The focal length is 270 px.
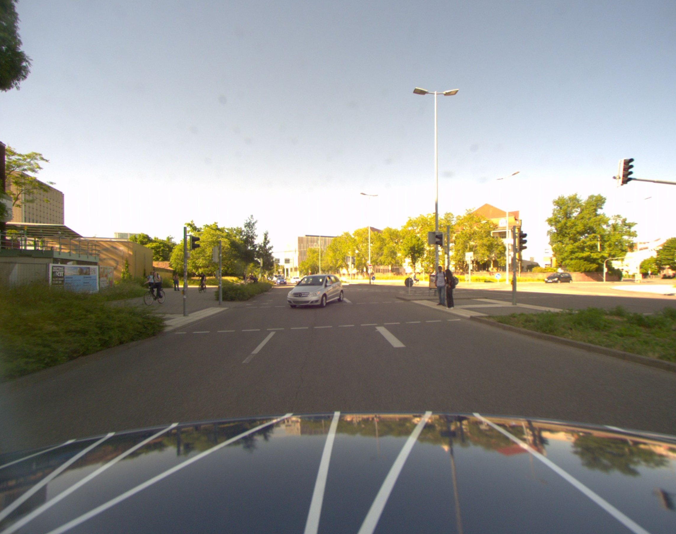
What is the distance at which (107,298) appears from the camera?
48.2 ft

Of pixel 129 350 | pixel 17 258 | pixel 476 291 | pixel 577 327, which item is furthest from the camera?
pixel 476 291

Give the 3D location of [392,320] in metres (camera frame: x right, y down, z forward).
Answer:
(1.87, 1.89, 9.32)

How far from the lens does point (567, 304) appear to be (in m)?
12.6

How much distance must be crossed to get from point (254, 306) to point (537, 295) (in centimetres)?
1752

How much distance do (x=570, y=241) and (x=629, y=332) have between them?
83614mm

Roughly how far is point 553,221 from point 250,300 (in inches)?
3250

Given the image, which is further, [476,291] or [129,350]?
[476,291]

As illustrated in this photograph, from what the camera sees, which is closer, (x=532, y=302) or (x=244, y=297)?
(x=532, y=302)

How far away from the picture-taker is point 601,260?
6258 cm

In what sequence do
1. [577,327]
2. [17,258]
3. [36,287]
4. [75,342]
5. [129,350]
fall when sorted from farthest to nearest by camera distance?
[17,258] → [36,287] → [577,327] → [129,350] → [75,342]

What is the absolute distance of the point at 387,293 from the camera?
68.8ft

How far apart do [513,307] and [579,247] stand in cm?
7293

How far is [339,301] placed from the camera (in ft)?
54.3

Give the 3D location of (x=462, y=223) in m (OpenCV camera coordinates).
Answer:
(32.53, -11.21, 71.12)

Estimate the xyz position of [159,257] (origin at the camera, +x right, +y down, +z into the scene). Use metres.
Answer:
(-51.55, -2.66, 78.18)

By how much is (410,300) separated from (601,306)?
8117mm

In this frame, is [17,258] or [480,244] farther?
[480,244]

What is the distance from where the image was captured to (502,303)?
1321 centimetres

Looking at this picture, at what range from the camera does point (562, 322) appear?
22.6 ft

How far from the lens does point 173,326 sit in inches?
359

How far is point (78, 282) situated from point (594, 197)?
361 ft

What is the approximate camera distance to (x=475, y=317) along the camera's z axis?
9.28 m
